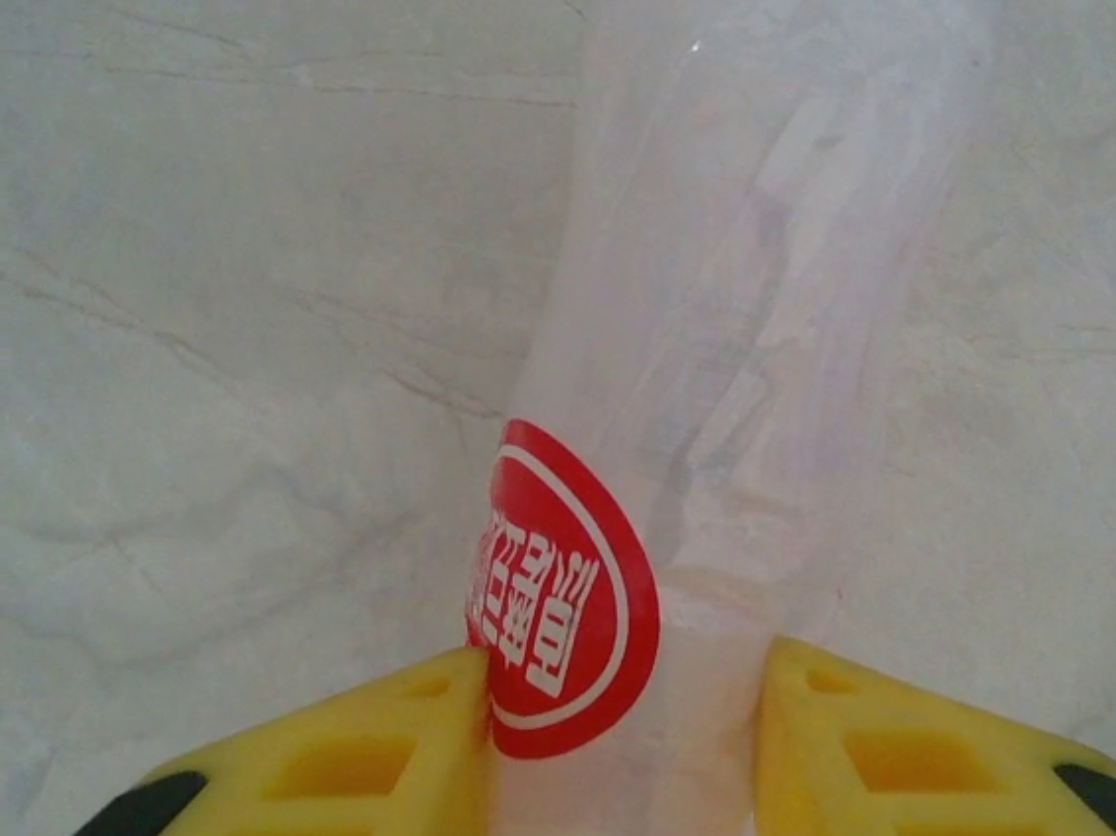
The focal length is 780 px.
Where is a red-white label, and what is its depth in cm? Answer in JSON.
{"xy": [560, 602], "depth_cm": 8.4}
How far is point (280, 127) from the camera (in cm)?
15.8
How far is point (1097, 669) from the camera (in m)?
0.186
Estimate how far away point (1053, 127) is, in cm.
19.1
